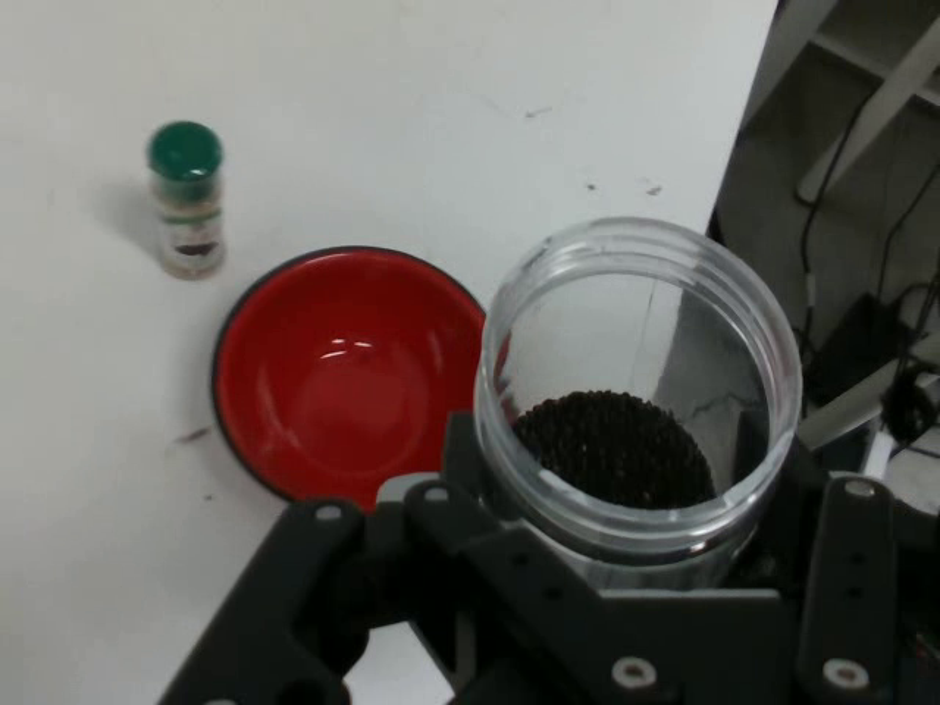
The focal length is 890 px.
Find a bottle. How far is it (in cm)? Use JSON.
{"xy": [187, 199], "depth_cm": 45.8}
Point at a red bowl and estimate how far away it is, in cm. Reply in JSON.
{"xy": [347, 376], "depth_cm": 51.7}
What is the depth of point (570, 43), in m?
0.68
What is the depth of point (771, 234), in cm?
133.0
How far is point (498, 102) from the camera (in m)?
0.64
